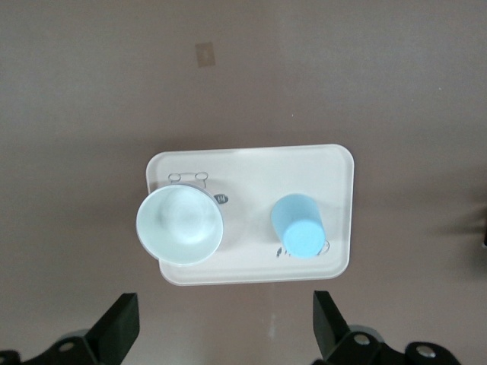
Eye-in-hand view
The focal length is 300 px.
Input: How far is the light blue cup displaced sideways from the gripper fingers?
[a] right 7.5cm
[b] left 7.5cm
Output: a
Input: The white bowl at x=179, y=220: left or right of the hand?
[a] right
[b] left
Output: b
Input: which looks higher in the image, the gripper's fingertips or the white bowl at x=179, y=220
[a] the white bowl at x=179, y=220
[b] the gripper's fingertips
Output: a
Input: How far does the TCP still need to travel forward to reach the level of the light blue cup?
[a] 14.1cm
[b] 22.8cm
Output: b
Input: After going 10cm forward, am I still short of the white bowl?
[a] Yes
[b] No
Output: a
